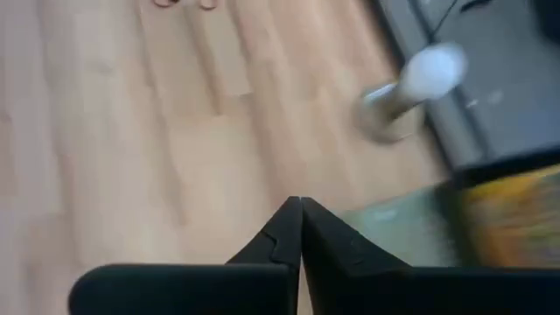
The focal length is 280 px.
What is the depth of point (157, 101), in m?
0.403
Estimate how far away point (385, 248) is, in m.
0.243
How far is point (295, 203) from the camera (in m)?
0.097
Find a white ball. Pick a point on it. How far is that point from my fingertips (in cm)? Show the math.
Where the fingertips would meet: at (305, 207), depth ≈ 10.9 cm
White ball: at (434, 70), depth ≈ 31.7 cm
Forward = object depth - fingertip depth = 31.7 - 10.9 = 20.8 cm
Right of the fingertips ≈ 16.7 cm
Down from the fingertips ≈ -11.9 cm
Total distance = sqrt(forward^2 + right^2 + down^2) = sqrt(20.8^2 + 16.7^2 + (-11.9)^2) = 29.2 cm
